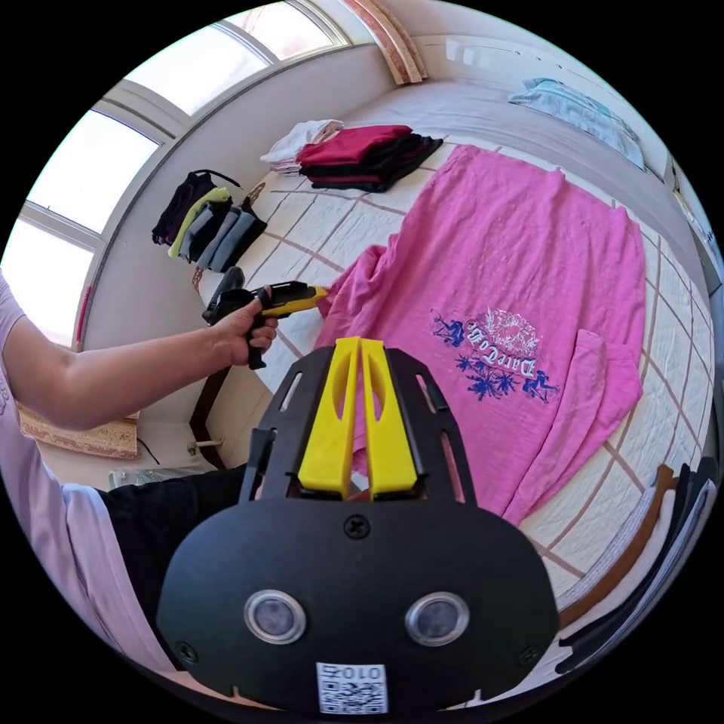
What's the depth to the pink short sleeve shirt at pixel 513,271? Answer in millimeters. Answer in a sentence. Along the camera's viewing axis, the pink short sleeve shirt at pixel 513,271 is 314 millimeters out.
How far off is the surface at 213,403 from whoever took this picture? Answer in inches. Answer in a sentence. The range from the camera to the surface at 213,403 is 67.0 inches.
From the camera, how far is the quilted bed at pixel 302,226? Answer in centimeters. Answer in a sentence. In this image, the depth of the quilted bed at pixel 302,226 is roughly 54.9 centimeters.
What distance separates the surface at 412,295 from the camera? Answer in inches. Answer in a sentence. The distance from the camera to the surface at 412,295 is 14.9 inches.
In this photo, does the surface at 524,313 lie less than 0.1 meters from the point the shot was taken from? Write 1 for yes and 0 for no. 0
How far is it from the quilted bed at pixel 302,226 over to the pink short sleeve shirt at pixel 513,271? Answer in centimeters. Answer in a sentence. The distance from the quilted bed at pixel 302,226 to the pink short sleeve shirt at pixel 513,271 is 58.0 centimeters.
